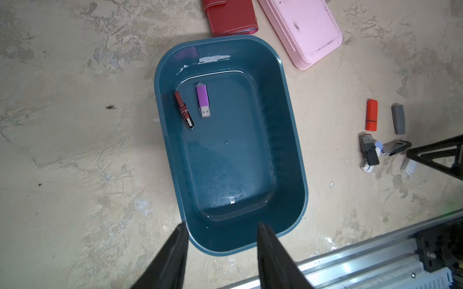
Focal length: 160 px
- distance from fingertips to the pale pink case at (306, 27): 30.1 centimetres.
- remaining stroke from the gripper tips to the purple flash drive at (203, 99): 18.6 centimetres.
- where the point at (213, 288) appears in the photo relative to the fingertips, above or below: Below.
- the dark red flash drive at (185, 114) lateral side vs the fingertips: Left.
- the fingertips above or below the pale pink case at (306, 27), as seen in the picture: Below.
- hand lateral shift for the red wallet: Right: 1.0 centimetres.
